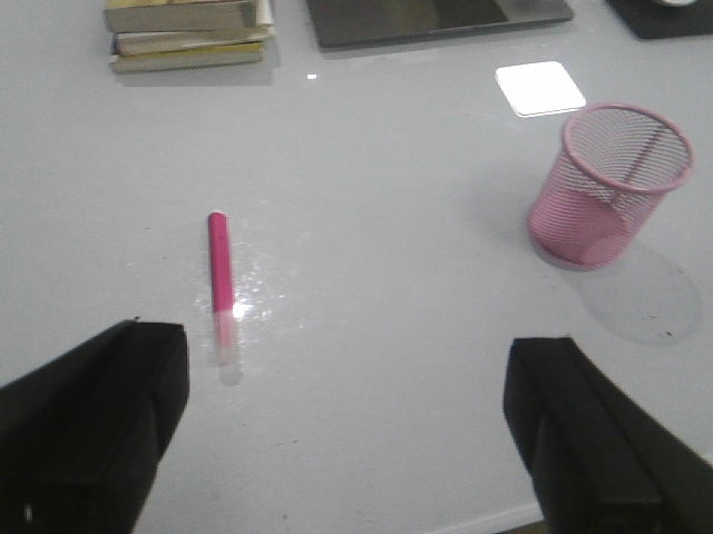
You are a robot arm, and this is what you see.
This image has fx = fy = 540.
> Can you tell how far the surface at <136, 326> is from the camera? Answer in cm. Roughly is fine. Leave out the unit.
10
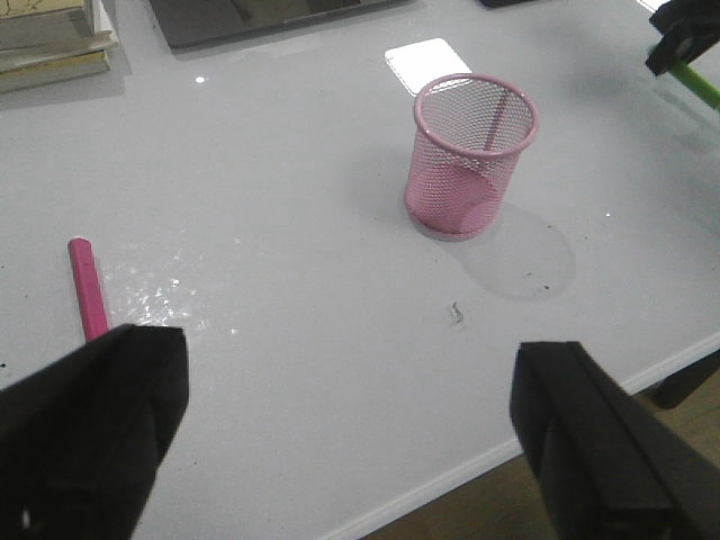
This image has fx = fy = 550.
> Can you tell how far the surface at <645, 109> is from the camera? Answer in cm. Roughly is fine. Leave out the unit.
56
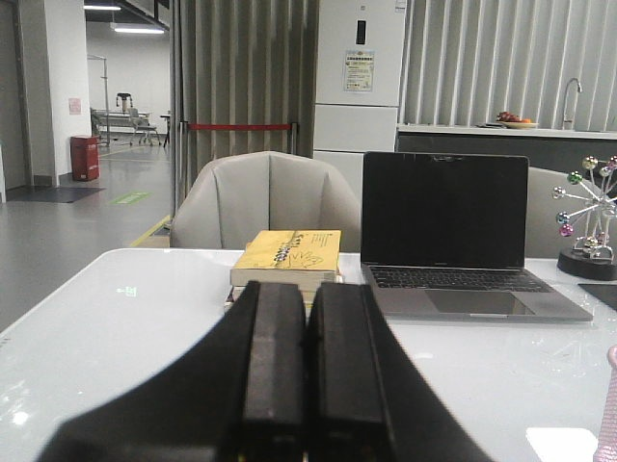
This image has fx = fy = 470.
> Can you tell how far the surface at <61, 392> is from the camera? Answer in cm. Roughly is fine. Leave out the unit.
47
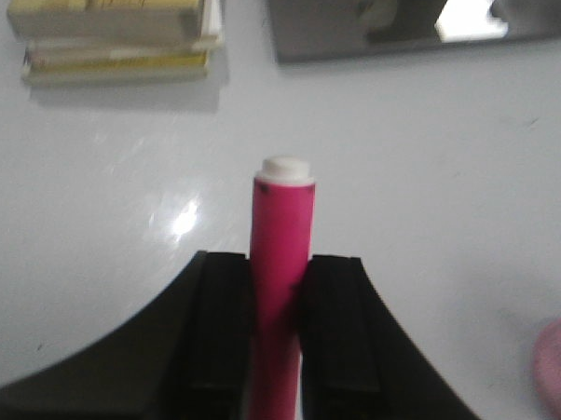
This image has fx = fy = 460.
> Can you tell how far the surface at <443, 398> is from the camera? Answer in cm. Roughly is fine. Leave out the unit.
7
